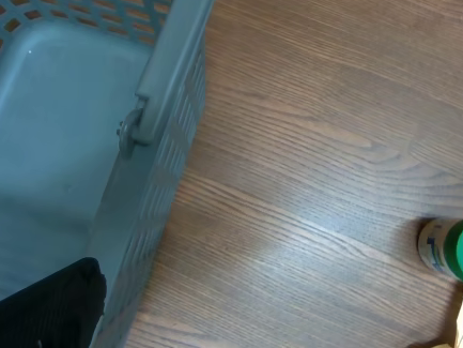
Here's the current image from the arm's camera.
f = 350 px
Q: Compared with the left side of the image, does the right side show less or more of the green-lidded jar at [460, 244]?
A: more
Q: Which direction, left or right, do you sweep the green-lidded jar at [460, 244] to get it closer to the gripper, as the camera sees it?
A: left
